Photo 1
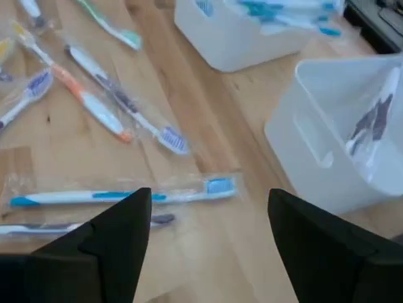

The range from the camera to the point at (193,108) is 303 mm.
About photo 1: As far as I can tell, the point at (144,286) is 197 mm from the camera.
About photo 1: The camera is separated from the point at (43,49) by 284 mm.
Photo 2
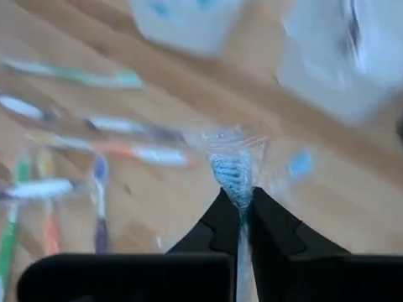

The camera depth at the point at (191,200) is 282 mm.
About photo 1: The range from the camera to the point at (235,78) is 349 mm.
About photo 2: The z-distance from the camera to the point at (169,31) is 350 mm.
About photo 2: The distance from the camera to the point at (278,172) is 292 mm.
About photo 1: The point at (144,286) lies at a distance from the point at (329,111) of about 289 mm.
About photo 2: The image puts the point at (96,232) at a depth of 269 mm.
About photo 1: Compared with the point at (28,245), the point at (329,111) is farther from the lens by 158 mm.
